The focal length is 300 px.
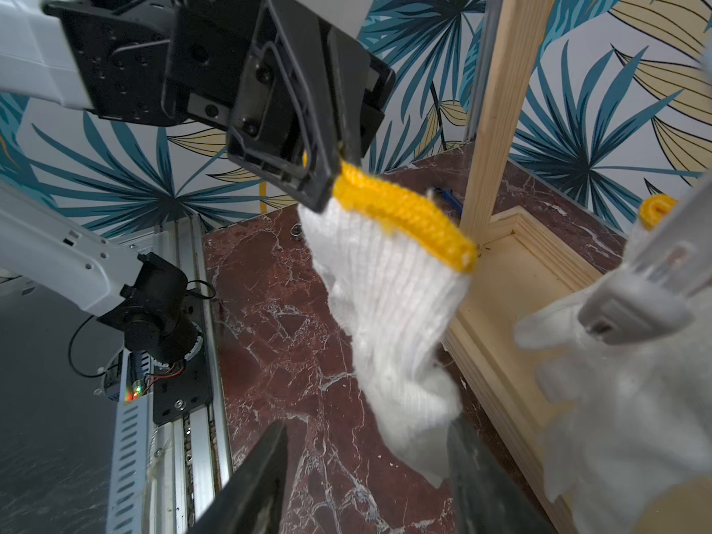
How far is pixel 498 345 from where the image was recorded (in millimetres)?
414

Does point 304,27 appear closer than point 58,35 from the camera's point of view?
Yes

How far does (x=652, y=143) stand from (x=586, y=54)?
18.7 cm

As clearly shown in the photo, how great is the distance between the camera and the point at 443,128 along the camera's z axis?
0.793 metres

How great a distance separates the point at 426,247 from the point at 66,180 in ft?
2.361

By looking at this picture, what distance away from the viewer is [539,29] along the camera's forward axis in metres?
0.289

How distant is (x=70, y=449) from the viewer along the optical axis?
387 millimetres

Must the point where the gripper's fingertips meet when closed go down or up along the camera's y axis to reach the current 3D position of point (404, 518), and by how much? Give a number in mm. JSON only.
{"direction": "down", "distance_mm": 196}

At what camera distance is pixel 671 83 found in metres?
0.431

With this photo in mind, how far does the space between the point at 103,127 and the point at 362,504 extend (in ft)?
2.154

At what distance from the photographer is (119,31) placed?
17.1cm

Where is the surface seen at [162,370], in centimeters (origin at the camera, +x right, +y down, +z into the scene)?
(-27.2, 13.6, 43.6)

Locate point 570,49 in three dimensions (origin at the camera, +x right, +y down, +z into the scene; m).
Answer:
(0.402, -0.379, 0.542)

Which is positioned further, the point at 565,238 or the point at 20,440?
the point at 565,238

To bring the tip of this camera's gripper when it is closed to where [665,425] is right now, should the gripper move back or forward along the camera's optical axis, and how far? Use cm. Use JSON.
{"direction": "forward", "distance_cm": 4.3}

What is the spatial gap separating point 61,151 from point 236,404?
1.622 ft

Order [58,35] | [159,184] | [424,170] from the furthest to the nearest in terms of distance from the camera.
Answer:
[424,170] > [159,184] > [58,35]

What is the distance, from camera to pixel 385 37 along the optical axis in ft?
1.954

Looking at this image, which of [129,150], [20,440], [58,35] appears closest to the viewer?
[58,35]

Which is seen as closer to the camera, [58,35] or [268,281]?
[58,35]

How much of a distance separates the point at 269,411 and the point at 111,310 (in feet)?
0.695

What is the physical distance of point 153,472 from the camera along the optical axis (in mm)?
365

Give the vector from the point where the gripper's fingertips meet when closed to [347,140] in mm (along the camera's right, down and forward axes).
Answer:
(-7, -89, 4)

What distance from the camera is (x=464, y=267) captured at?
0.064 meters

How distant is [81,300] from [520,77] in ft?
1.706

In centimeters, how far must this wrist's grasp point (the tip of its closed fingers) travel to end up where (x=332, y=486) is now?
30.5

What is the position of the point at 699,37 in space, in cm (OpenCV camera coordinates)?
(47.3, -29.4, 39.2)
